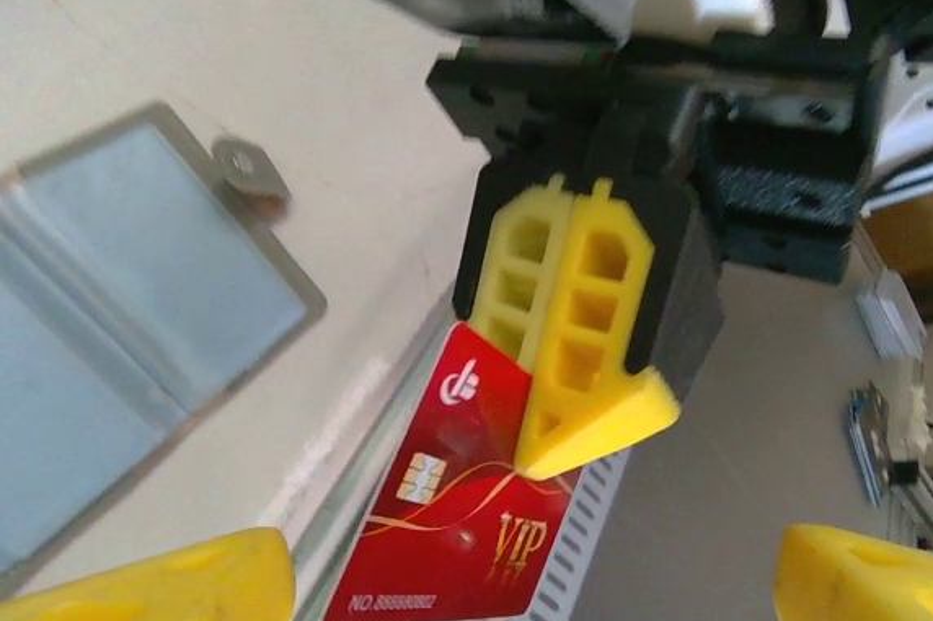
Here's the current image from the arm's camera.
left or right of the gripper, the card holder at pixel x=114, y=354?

left

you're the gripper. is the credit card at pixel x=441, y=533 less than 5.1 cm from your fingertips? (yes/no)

yes

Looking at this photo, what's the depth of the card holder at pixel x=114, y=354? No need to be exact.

22 cm

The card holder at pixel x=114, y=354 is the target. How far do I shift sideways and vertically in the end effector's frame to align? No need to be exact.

left 14 cm / down 3 cm

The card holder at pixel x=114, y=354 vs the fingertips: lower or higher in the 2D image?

higher

